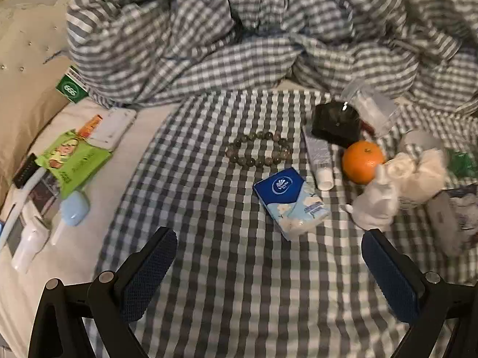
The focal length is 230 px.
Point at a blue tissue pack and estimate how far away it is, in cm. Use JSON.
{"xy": [292, 201], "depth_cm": 23.0}
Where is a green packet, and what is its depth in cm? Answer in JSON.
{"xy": [75, 167], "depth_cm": 24.3}
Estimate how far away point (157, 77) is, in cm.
32.9
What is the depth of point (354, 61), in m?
0.36
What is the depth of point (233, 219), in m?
0.24
